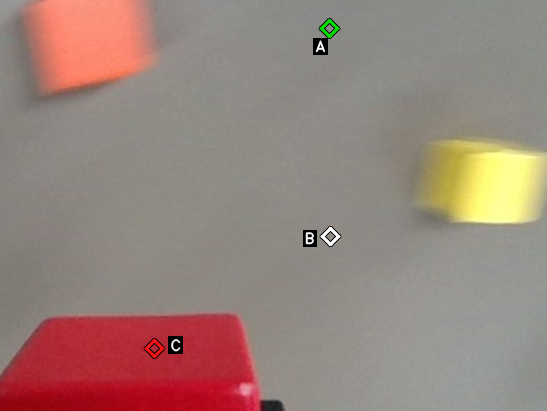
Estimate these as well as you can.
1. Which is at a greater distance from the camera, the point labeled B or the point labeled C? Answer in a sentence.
The point labeled B is further.
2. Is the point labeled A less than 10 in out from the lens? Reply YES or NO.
NO
